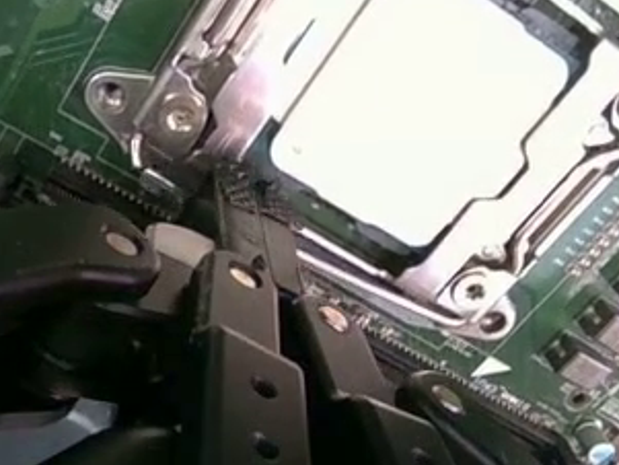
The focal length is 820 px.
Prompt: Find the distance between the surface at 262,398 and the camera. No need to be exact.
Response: about 4 inches

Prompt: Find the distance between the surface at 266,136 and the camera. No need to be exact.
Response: about 6 inches

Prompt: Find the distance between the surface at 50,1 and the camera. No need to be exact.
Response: about 5 inches

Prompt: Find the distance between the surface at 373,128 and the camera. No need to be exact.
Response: about 6 inches

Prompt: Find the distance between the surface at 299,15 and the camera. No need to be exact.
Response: about 6 inches

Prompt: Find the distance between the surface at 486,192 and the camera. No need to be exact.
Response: about 6 inches

